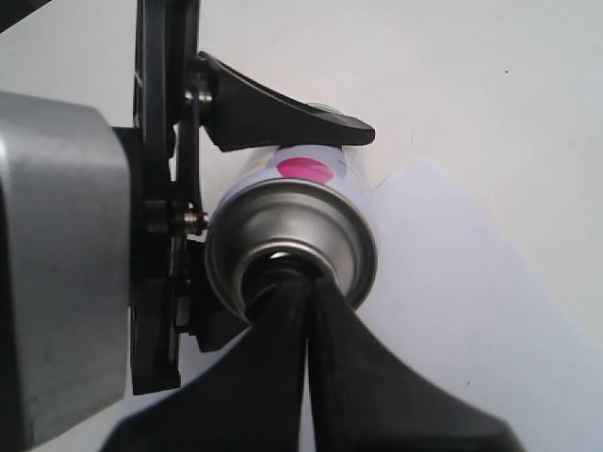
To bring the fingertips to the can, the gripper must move 3 mm left, 21 mm up and 29 mm forward.
